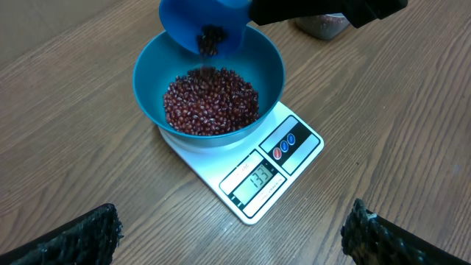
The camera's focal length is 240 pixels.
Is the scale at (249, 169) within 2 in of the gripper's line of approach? No.
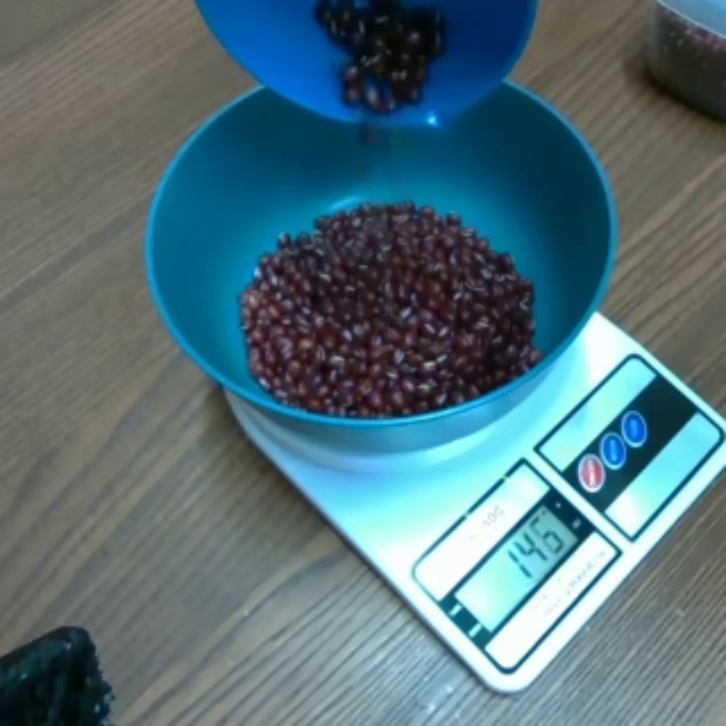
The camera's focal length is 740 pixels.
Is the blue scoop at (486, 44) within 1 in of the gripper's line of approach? No.
